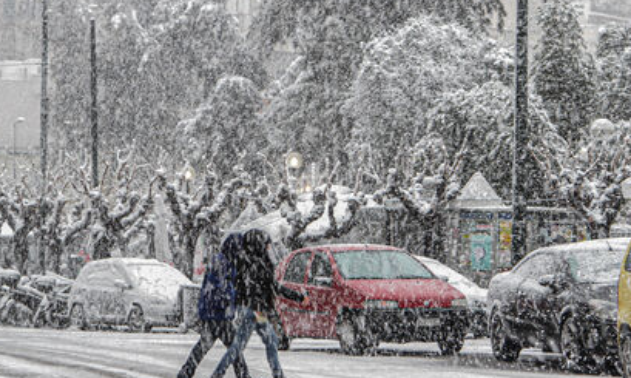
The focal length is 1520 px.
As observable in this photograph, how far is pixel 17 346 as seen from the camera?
24681mm

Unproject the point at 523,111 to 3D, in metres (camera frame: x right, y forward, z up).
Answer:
(3.63, 26.49, 1.34)

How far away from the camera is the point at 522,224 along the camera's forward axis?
2697 cm

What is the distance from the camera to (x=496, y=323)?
1975cm

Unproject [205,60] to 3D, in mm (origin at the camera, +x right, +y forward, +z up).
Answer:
(-4625, 64060, 5406)

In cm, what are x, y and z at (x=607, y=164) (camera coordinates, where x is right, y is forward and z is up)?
(613, 3196, 52)

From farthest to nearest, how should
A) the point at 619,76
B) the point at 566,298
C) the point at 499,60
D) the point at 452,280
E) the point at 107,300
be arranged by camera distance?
1. the point at 619,76
2. the point at 499,60
3. the point at 107,300
4. the point at 452,280
5. the point at 566,298

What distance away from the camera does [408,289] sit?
20505 millimetres

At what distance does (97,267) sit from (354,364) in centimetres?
1553

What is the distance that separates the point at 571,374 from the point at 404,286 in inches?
152

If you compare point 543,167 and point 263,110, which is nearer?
point 543,167

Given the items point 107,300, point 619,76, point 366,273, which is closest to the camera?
point 366,273

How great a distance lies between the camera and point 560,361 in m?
19.4

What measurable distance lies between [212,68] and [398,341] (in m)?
44.6

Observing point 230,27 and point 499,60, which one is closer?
point 499,60

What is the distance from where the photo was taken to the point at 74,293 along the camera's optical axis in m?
33.2

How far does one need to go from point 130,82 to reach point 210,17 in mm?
6264

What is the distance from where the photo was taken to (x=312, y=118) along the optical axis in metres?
51.9

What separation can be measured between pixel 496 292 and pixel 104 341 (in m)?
7.82

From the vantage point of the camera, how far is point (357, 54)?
166 ft

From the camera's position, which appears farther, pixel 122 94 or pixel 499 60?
pixel 122 94

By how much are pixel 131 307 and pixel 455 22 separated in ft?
67.8

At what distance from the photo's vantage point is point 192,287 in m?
29.9
